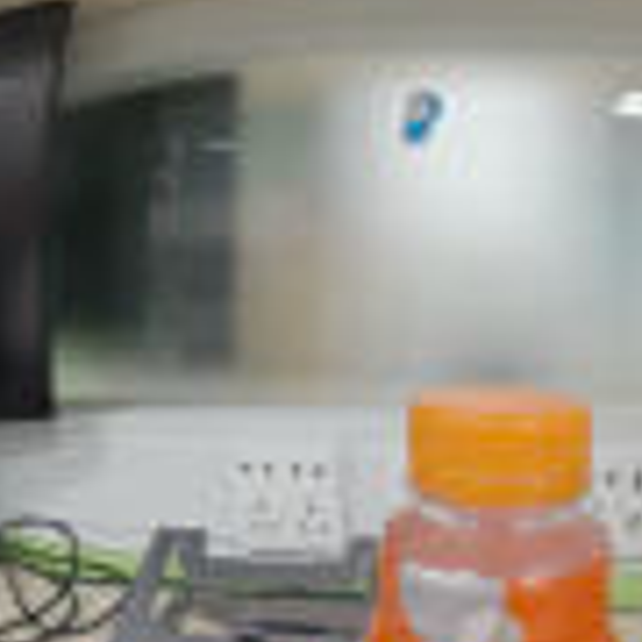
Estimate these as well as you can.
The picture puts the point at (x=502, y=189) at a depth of 16 in.
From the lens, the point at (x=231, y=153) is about 18 in away.
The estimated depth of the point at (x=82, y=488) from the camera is 19 in.
